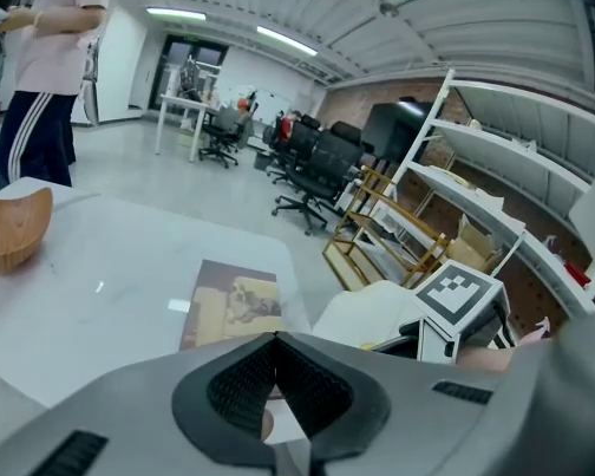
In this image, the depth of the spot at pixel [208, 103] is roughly 1.76m.
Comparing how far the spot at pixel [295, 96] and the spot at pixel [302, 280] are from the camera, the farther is the spot at pixel [295, 96].
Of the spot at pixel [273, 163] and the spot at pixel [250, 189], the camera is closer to the spot at pixel [250, 189].
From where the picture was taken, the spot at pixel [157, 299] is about 0.24m away.
